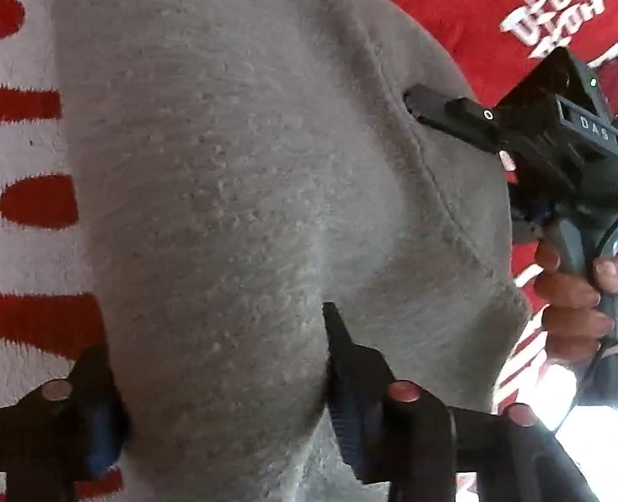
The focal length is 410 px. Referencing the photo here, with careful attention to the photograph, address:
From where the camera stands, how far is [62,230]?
0.407 ft

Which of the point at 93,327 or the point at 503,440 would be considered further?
the point at 93,327

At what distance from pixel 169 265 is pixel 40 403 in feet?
0.145

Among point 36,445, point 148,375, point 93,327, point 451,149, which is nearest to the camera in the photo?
point 36,445

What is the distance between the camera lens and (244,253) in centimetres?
9.6

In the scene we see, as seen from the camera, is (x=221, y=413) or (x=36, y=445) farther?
(x=221, y=413)

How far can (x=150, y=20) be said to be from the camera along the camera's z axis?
0.097 metres

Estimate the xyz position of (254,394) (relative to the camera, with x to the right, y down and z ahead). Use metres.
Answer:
(-0.012, 0.034, 0.093)

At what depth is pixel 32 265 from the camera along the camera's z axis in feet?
0.380

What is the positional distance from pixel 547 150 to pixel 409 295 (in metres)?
0.093

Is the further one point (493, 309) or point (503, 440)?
point (493, 309)

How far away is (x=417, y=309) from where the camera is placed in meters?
0.176

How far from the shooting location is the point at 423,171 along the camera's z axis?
6.65 inches

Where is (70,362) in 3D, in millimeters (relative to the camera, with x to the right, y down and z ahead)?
(-79, 41, 120)

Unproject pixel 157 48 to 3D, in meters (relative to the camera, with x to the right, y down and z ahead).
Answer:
(-0.040, -0.055, 0.097)

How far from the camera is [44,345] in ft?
0.378

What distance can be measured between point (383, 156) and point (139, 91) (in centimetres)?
10.3

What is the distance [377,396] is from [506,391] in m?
0.415

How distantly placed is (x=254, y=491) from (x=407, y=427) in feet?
0.132

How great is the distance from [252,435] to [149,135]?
0.078 meters

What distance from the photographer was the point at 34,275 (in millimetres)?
116

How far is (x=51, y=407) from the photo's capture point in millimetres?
70

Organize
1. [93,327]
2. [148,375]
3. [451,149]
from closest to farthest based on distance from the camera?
[148,375] → [93,327] → [451,149]
